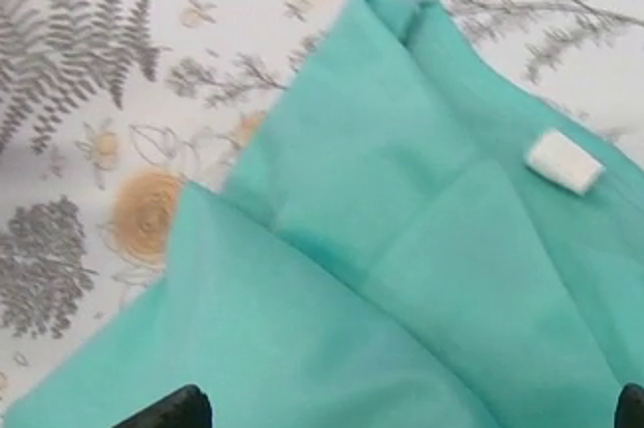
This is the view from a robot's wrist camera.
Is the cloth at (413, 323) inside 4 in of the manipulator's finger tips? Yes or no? no
